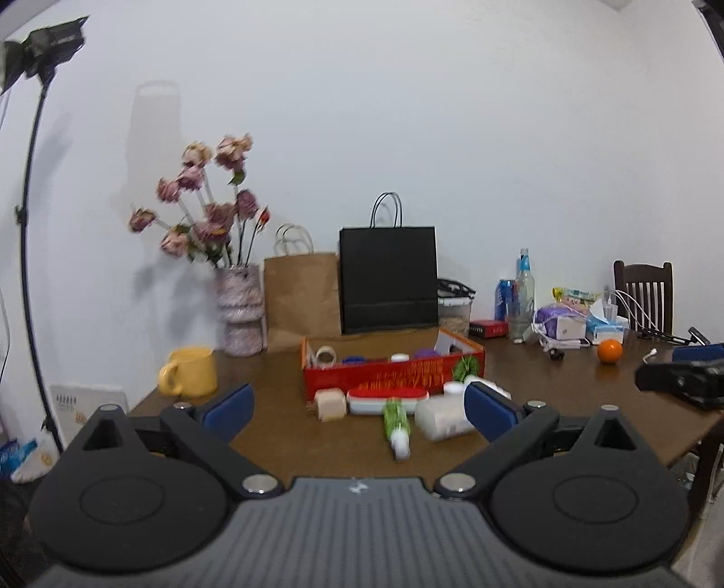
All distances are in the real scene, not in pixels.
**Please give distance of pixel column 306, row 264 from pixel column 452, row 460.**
67.4 cm

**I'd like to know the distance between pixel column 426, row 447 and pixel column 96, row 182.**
124.9 cm

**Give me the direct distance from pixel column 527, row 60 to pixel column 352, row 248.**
106.6 cm

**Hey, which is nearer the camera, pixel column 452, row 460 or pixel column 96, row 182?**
pixel column 452, row 460

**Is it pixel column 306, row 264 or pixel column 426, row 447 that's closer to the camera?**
pixel column 426, row 447

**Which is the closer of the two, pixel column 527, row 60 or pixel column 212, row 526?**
pixel column 212, row 526

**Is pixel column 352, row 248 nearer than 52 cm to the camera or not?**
no

